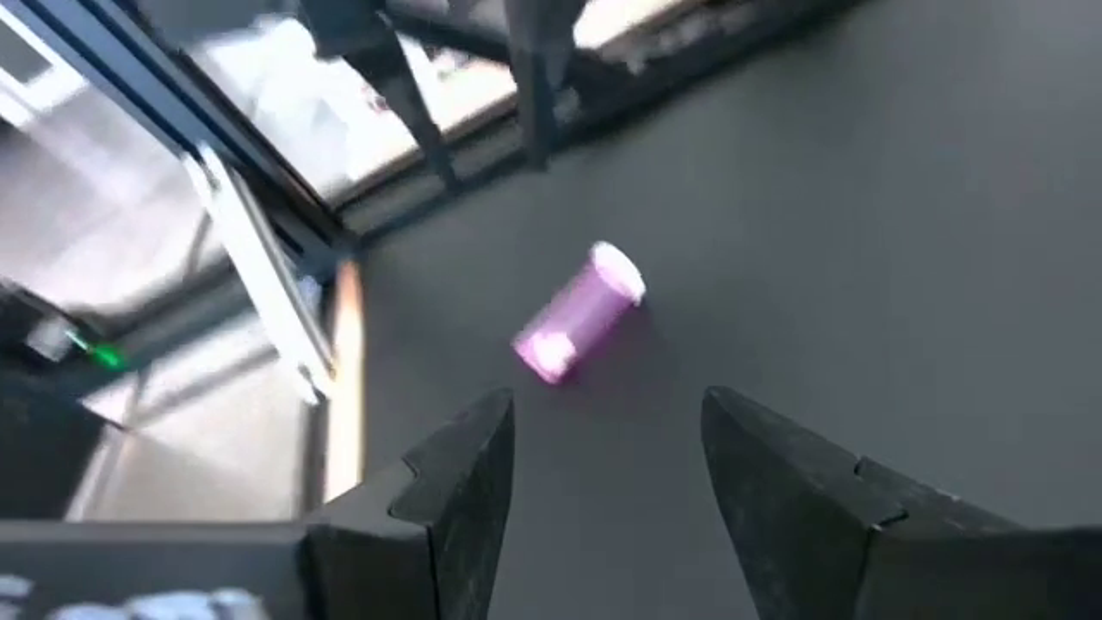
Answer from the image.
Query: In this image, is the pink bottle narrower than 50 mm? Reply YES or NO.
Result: YES
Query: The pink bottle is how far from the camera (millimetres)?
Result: 251 mm
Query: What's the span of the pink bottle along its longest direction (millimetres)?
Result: 66 mm
